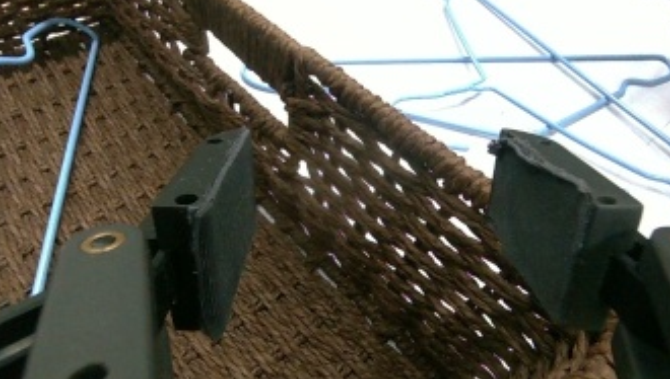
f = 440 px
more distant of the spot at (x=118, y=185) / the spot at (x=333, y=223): the spot at (x=118, y=185)
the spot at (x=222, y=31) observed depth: 21.3 cm
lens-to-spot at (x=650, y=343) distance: 7.0 cm
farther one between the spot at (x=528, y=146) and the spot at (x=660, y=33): the spot at (x=660, y=33)
